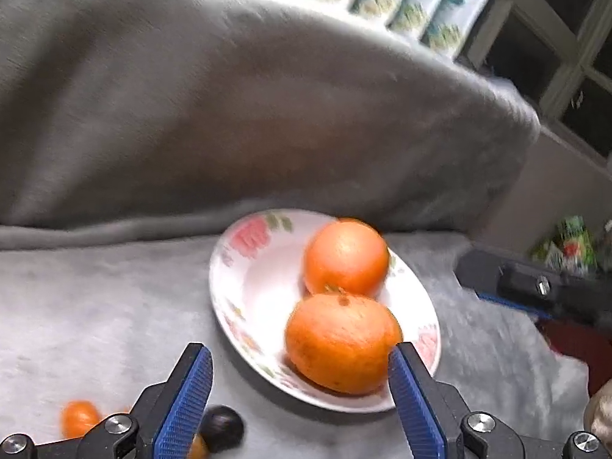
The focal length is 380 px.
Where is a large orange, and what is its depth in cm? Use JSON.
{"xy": [341, 339], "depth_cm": 19.1}
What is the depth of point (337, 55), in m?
0.235
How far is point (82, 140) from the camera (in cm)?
20.2
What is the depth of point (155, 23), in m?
0.172
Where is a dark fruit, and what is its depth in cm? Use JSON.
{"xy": [223, 427], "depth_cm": 17.8}
